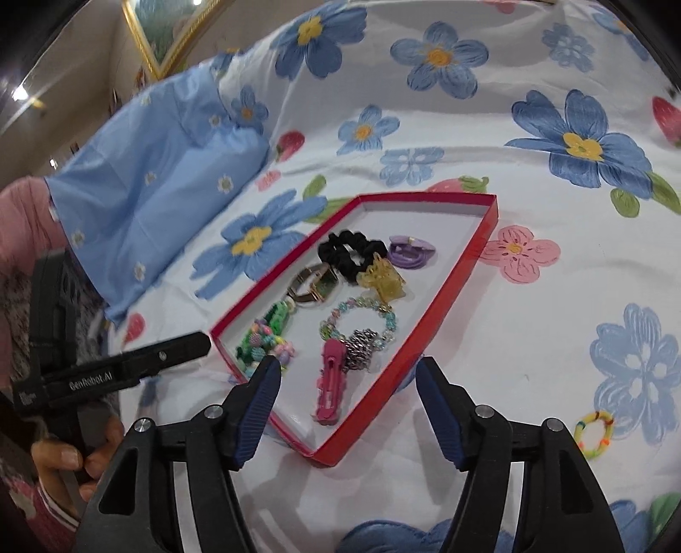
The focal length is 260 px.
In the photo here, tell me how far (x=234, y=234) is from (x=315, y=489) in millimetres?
486

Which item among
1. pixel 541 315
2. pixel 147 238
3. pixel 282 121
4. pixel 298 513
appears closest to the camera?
pixel 298 513

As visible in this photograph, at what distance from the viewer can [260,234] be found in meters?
0.447

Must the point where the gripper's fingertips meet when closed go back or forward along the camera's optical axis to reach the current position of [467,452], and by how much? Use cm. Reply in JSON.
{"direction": "back", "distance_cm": 7.1}

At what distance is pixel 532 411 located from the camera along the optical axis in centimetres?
11.5

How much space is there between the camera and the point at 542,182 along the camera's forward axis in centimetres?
24.0

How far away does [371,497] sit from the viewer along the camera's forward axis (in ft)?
0.377

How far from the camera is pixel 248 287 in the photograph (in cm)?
33.4

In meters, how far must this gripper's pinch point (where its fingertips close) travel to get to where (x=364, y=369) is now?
0.063

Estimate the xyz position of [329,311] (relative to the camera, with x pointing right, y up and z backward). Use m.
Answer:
(-0.016, -0.019, -0.254)

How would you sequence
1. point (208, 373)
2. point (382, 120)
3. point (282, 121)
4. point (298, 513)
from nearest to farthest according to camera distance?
point (298, 513)
point (208, 373)
point (382, 120)
point (282, 121)

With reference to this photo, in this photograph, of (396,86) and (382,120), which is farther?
(382,120)

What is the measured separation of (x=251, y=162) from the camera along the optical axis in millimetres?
637

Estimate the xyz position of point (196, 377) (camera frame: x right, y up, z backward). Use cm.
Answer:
(-14.4, -8.3, -21.4)

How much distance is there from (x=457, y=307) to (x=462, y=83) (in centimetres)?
42.5

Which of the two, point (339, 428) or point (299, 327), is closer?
point (339, 428)

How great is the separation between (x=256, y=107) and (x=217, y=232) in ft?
1.314

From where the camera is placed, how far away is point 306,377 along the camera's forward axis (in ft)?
0.676

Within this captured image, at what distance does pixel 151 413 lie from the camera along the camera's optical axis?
0.185 meters

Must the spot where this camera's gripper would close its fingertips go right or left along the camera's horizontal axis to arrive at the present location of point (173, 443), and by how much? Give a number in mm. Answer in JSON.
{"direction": "left", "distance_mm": 52}

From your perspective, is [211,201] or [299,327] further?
[211,201]

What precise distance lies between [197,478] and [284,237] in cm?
37.9

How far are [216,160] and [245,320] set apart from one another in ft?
1.778

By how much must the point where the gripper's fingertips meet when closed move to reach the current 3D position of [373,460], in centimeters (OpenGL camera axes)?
(1.6, -6.4, -0.4)

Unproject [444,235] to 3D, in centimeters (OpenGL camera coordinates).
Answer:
(10.5, 6.0, -26.3)

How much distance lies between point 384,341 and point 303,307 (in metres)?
0.110

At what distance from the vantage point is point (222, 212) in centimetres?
60.4
